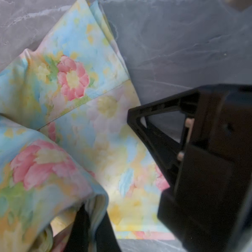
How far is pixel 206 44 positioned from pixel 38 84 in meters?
0.184

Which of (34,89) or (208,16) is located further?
(34,89)

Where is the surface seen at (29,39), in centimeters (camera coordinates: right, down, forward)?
(-13.8, -11.8, 17.6)

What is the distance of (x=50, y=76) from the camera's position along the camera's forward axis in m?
0.159

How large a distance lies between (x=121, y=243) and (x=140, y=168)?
97 millimetres

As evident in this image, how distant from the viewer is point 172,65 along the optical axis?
15.0cm

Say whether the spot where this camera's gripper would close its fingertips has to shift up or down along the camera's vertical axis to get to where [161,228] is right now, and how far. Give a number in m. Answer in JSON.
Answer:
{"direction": "down", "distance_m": 0.048}

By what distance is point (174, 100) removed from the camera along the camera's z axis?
10.1 centimetres

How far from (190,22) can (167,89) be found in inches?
2.26

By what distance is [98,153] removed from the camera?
158mm

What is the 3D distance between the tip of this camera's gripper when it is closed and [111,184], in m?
0.068

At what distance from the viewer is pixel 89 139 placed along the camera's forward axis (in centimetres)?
15.9

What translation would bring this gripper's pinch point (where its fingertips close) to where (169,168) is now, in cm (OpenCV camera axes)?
(5.1, -2.3, 1.3)

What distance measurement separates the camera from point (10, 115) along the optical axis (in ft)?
0.476

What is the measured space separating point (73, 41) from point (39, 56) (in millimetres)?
47

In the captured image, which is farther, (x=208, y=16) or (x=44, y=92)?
(x=44, y=92)

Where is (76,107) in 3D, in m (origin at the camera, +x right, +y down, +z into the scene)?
(-0.060, -0.020, 0.160)

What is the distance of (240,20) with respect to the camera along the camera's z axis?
13.9cm

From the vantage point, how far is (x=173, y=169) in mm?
103

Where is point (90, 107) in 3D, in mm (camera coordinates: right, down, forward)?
(-41, -20, 157)

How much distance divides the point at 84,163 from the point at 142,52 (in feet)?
0.429

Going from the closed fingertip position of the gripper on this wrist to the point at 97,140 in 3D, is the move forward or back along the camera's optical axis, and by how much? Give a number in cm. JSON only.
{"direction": "forward", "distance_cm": 6.6}

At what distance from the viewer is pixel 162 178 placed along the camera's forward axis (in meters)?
0.151

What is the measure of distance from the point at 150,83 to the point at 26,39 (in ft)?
0.608

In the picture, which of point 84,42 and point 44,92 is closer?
point 84,42
